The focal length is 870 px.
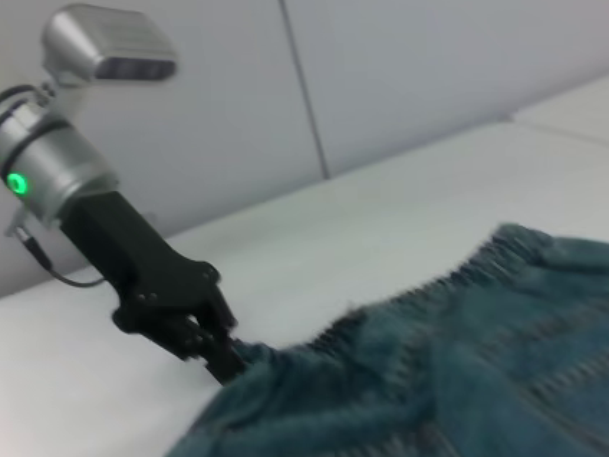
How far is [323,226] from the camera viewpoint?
30.43 inches

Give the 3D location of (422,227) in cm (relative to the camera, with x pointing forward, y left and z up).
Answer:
(70.7, -9.5, 0.1)

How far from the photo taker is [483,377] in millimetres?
462

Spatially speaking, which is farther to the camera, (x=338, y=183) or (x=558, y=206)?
(x=338, y=183)

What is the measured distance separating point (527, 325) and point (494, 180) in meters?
0.272

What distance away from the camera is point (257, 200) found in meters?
0.888

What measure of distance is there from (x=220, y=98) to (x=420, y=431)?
0.477 metres

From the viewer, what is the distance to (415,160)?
880 mm

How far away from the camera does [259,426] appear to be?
0.478 m

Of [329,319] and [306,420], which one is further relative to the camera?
[329,319]

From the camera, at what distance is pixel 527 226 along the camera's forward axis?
655mm

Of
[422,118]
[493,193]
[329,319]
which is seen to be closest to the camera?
[329,319]

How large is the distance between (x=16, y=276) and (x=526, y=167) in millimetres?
489

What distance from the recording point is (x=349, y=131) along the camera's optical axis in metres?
0.893

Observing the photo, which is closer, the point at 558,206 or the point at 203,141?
the point at 558,206

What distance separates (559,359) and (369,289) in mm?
177

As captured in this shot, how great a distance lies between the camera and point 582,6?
92.7cm

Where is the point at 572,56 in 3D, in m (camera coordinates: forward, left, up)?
(0.945, -0.282, 0.182)

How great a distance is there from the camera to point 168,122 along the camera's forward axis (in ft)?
2.729

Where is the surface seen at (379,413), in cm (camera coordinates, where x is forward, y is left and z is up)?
(46.1, -3.9, -9.7)

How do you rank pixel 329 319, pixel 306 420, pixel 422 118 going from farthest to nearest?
pixel 422 118 → pixel 329 319 → pixel 306 420

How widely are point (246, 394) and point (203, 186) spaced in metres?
0.395

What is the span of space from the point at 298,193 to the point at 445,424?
1.543 ft
